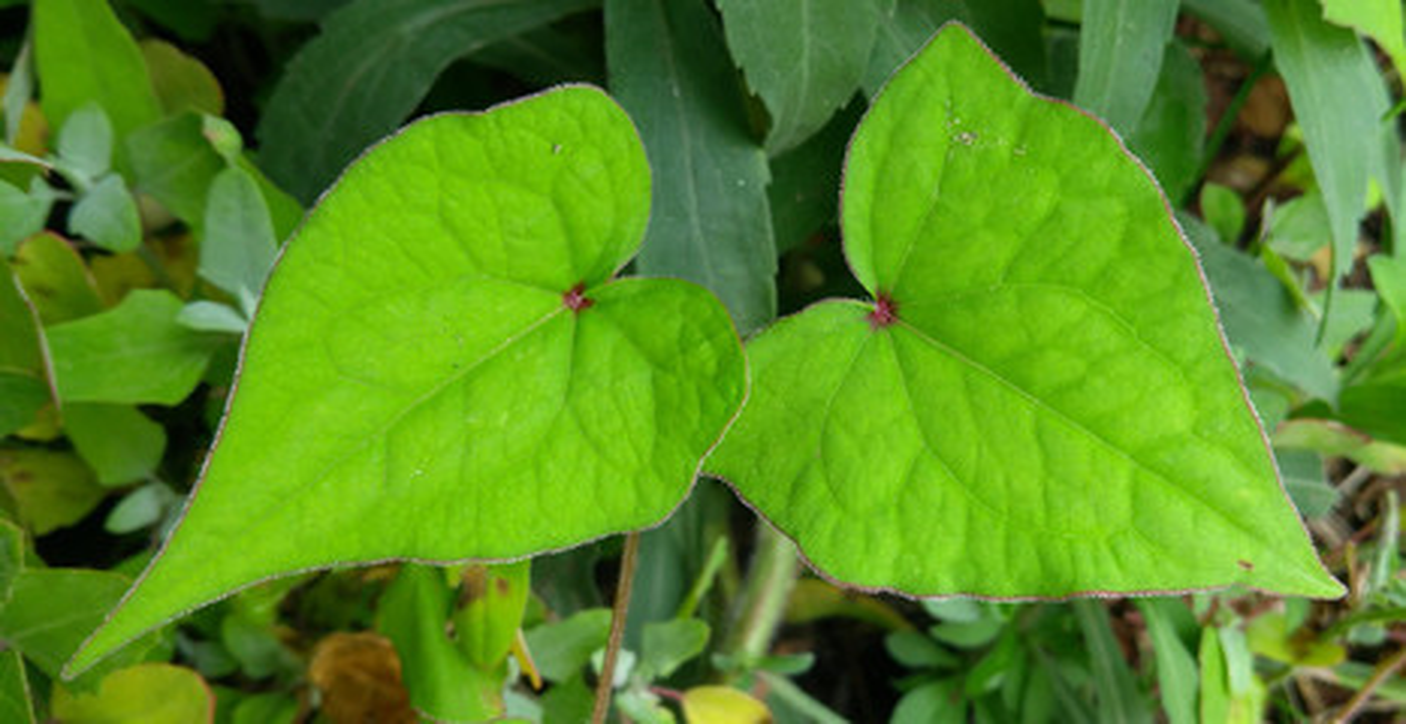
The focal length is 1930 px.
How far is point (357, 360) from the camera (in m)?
0.218
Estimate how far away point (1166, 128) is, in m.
0.328
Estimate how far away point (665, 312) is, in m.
0.231
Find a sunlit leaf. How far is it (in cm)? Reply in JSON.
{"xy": [451, 366], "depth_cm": 22.4}
